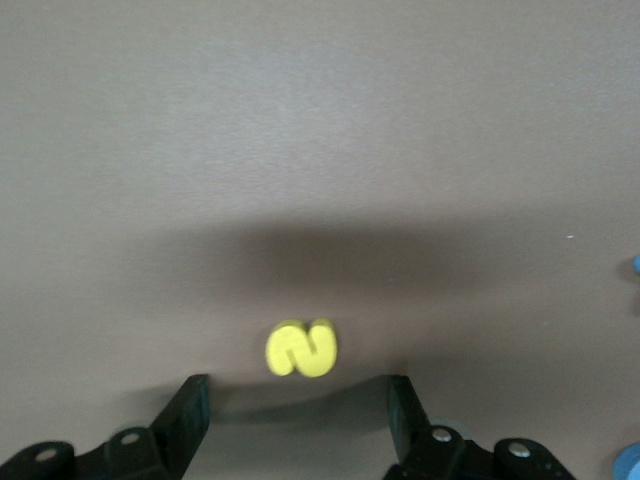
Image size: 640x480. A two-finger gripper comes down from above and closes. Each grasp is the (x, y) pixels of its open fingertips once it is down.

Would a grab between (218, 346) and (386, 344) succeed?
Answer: Yes

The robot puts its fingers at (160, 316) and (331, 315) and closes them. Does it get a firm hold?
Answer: No

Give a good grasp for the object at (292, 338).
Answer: [[295, 293], [310, 398]]

